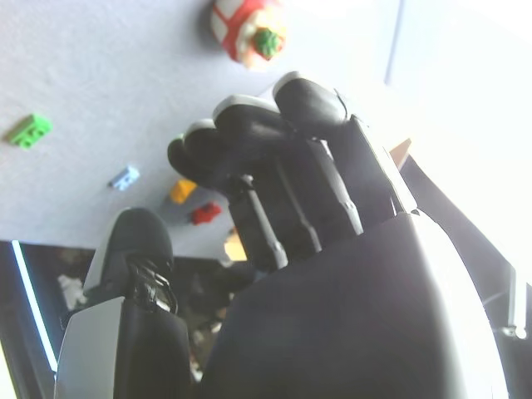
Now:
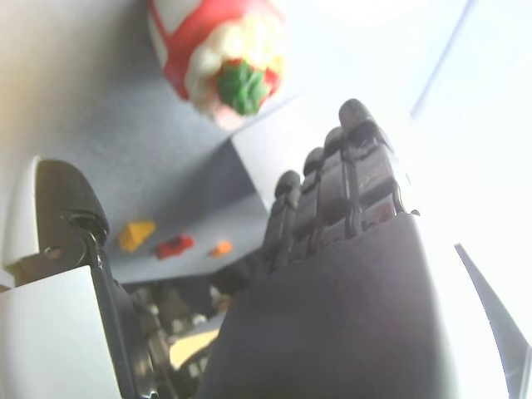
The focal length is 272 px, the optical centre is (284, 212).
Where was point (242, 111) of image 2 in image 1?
[268, 53]
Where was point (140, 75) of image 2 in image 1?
[203, 51]
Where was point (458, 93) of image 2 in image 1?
[411, 65]
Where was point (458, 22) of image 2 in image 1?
[398, 12]
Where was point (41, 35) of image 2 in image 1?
[162, 25]
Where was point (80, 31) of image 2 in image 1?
[179, 23]
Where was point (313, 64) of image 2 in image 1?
[302, 45]
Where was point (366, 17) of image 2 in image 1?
[332, 12]
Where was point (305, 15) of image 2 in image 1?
[293, 12]
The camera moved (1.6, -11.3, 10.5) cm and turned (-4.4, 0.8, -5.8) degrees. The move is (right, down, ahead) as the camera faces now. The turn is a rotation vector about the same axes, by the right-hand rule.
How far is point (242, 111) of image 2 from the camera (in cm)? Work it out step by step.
Match in image 1: (268, 53)
Lens distortion: small
With the camera's turn undone = (268, 53) rotated by (4.4, -0.8, 5.8) degrees = (281, 22)
Parallax in y = 22 - 111 = -89 px
Pixels from centre = 22 - 212 = -190 px
Depth = (focal length × move down - pixels from centre × move ahead) / parallax = (272 × (-11.3) - (-190) × 10.5) / (-89) = (-3073.6 - (-1995)) / (-89) = -1078.6 / (-89) = 12.1 cm
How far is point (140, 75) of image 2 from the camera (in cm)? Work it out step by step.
Match in image 1: (203, 51)
Lens distortion: small
With the camera's turn undone = (203, 51) rotated by (4.4, -0.8, 5.8) degrees = (213, 13)
Parallax in x = 213 - 140 = 73 px
Pixels from centre = 213 - 284 = -71 px
Depth = (focal length × move right - pixels from centre × move ahead) / parallax = (272 × 1.6 - (-71) × 10.5) / 73 = (435.2 - (-745.5)) / 73 = 1180.7 / 73 = 16.2 cm
